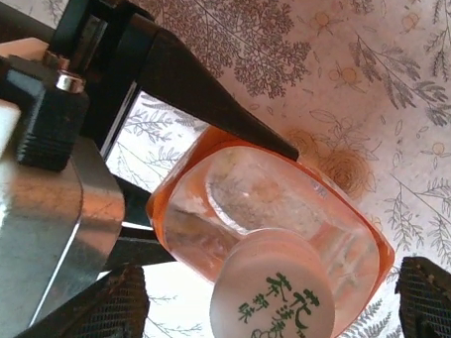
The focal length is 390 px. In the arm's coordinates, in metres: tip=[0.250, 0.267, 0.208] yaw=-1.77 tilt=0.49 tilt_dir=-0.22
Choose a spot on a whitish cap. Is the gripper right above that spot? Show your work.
Whitish cap: at (273, 303)
Going straight down, the gripper lands at: (273, 278)
Error right in the image ≈ 0.000 m
Error up in the image ≈ -0.004 m
Image right, in the arm's axes = (cos(yaw), sin(yaw)) = (cos(-1.77), sin(-1.77)) = (-0.198, -0.980)
Image up, in the arm's axes = (-sin(yaw), cos(yaw)) = (0.980, -0.198)
Move = error right × image right + error up × image up = 0.000 × (-0.198, -0.980) + (-0.004) × (0.980, -0.198) = (-0.004, 0.001) m
Target = tip + move = (0.250, 0.267) + (-0.004, 0.001) = (0.246, 0.268) m
Length of the move = √((-0.004)² + 0.001²) = 0.004 m
Lined up (within 0.02 m)? 0.004 < 0.02, so yes
